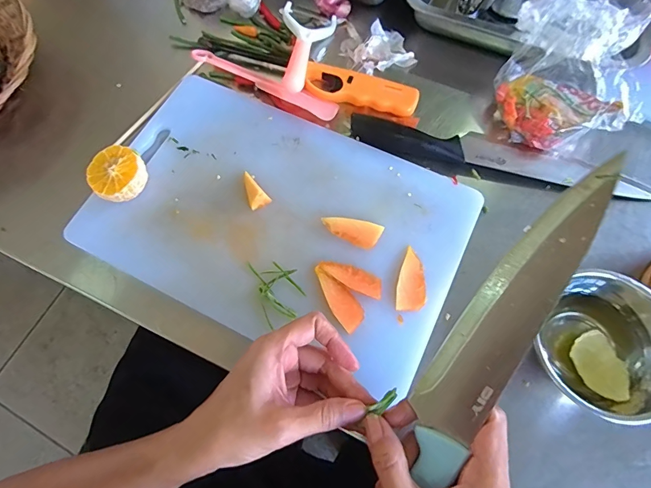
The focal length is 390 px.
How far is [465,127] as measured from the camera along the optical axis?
0.45 meters

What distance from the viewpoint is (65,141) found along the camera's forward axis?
0.47 m

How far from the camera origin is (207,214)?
0.38 meters

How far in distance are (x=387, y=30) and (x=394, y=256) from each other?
29.2cm

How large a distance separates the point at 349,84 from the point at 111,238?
0.30 metres

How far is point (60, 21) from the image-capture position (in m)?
0.53

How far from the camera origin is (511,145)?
428 millimetres

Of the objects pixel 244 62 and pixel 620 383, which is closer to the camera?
pixel 620 383

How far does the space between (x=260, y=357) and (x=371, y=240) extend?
0.529 ft

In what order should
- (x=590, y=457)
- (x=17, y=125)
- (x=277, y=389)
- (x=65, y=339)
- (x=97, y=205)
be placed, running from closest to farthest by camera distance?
(x=277, y=389) → (x=590, y=457) → (x=97, y=205) → (x=17, y=125) → (x=65, y=339)

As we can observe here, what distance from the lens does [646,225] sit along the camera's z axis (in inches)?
15.77

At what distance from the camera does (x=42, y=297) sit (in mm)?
1216

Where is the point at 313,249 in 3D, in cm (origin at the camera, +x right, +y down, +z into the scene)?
(-1.2, 0.5, 36.8)

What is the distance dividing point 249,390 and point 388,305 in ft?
0.49

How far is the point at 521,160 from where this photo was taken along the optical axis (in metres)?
0.42

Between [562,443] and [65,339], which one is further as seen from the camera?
[65,339]

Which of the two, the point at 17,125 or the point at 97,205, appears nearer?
the point at 97,205

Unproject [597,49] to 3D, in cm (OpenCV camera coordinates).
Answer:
(25.6, -18.4, 38.9)

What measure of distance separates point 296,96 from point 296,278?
0.643 feet

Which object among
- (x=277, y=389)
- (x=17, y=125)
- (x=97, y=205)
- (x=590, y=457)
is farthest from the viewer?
(x=17, y=125)

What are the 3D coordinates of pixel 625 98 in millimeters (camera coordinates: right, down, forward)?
(282, -137, 390)

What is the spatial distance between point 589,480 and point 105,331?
120.8cm

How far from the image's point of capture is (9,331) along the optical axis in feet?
3.88
